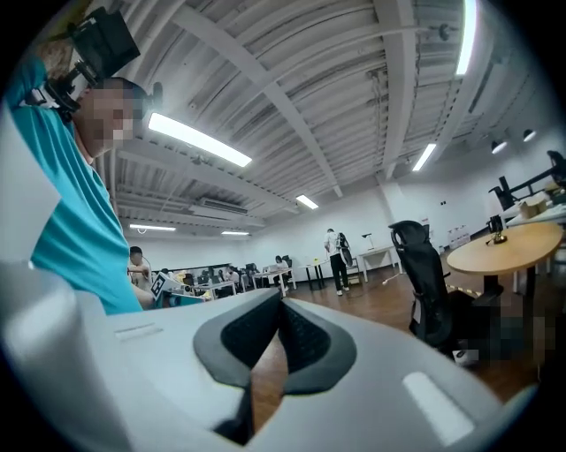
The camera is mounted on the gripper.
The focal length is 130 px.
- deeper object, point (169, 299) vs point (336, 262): point (336, 262)
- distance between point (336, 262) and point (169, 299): 3.11 m
